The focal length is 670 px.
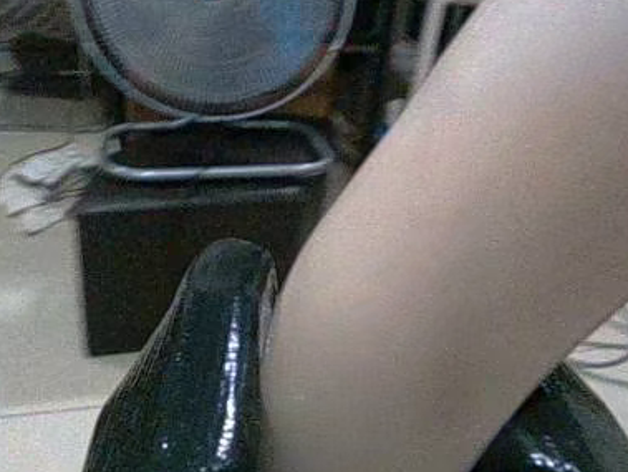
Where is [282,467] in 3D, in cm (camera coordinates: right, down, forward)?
(-0.3, 2.2, 6.6)

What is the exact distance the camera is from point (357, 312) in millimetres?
60

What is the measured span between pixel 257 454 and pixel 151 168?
100.3cm

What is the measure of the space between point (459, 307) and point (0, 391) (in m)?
1.094

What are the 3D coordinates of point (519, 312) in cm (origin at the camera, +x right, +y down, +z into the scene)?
(1.7, 0.6, 5.8)

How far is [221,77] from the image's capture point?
1.007m

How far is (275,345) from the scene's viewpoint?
0.066 meters

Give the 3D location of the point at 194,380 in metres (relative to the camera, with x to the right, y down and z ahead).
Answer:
(-0.010, 0.012, 0.058)

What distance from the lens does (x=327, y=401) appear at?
6.2cm

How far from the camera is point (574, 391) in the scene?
0.219 ft

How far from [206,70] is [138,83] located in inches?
4.08

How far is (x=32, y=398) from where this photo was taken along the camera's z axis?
1006mm

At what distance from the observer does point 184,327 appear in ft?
0.216

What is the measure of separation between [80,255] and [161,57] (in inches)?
12.53

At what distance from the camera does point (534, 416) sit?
0.202 feet

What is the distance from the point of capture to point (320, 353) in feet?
0.203
